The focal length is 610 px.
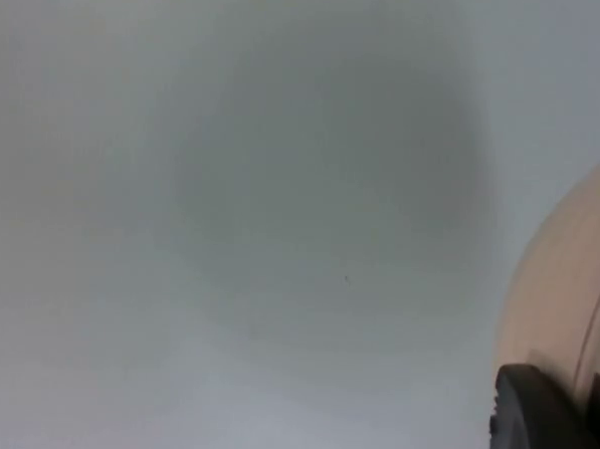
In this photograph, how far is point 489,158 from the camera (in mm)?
288

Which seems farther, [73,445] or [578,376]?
[73,445]

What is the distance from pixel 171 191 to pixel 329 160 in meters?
0.068

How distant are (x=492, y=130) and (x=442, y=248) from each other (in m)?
0.061

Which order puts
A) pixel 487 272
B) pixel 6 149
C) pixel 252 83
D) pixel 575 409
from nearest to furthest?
pixel 575 409, pixel 6 149, pixel 252 83, pixel 487 272

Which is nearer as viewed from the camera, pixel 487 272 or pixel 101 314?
pixel 101 314

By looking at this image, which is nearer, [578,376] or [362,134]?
[578,376]

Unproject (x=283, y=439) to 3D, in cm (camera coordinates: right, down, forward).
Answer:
(-0.7, 8.8, 25.2)

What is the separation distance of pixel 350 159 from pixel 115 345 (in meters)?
0.122

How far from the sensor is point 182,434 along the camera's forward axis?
0.784 ft

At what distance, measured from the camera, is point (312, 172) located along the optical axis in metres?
0.260

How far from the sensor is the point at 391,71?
0.273 m

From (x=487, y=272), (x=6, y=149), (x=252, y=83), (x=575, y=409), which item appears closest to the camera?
(x=575, y=409)

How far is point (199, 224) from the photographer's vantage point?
244 mm

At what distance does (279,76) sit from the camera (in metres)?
0.257

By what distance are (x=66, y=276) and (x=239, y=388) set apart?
0.260 feet

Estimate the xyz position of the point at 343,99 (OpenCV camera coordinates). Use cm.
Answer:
(1.8, -5.3, 26.5)

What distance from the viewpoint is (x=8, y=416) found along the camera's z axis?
0.722ft

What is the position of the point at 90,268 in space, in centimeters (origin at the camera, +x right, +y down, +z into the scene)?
(-7.8, 1.6, 23.0)

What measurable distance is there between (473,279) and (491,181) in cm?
4.7

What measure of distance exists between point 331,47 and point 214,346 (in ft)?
0.438

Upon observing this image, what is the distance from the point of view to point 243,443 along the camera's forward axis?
0.809ft

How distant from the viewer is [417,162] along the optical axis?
0.904 ft
